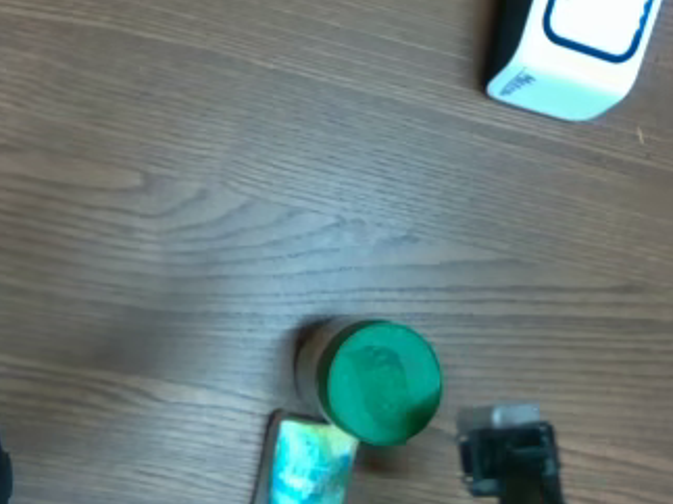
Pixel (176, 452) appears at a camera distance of 0.422 m.
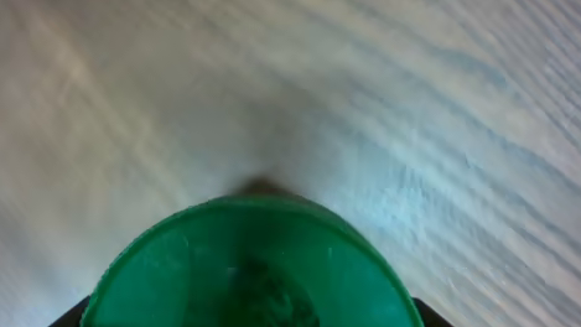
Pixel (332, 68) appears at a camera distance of 0.166 m.
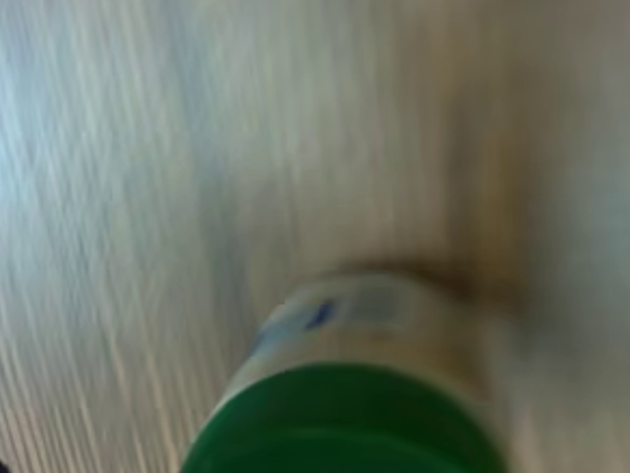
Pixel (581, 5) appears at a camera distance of 0.167 m.
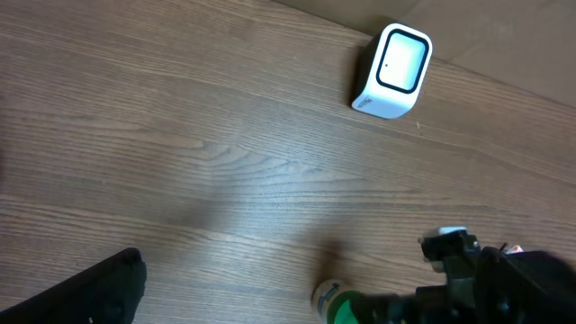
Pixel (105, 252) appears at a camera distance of 0.380 m.
